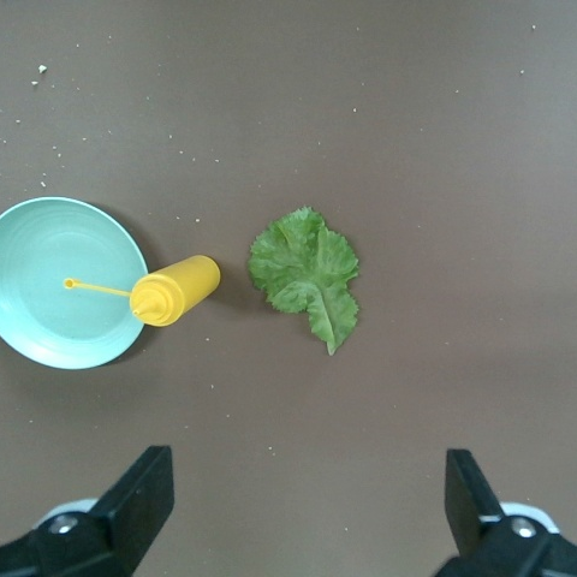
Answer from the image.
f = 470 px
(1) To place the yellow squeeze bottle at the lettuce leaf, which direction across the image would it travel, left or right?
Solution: right
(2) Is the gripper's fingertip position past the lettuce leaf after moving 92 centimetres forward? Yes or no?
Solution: yes
